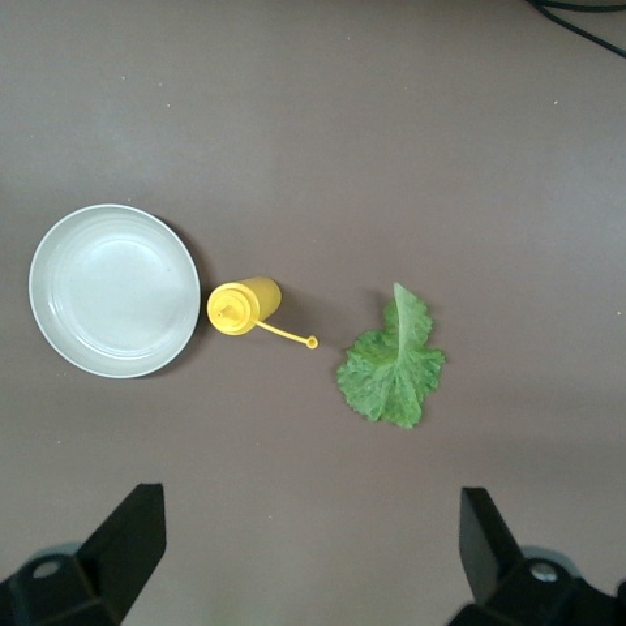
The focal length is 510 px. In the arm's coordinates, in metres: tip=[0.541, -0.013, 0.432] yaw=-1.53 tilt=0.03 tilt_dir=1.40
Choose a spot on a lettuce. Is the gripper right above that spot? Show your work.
Lettuce: at (393, 367)
Going straight down, the gripper lands at: (348, 325)
Offset right in the image ≈ 0.050 m
Offset up in the image ≈ -0.045 m
Image right, in the arm's axes = (cos(yaw), sin(yaw)) = (cos(-1.53), sin(-1.53)) = (0.041, -0.999)
Image up, in the arm's axes = (-sin(yaw), cos(yaw)) = (0.999, 0.041)
Move = offset right × image right + offset up × image up = 0.050 × (0.041, -0.999) + (-0.045) × (0.999, 0.041) = (-0.043, -0.052) m
Target = tip + move = (0.541, -0.013) + (-0.043, -0.052) = (0.498, -0.065) m
Distance to move = √((-0.043)² + (-0.052)²) = 0.067 m
Lined up (within 0.02 m)? 0.067 ≥ 0.02, so no
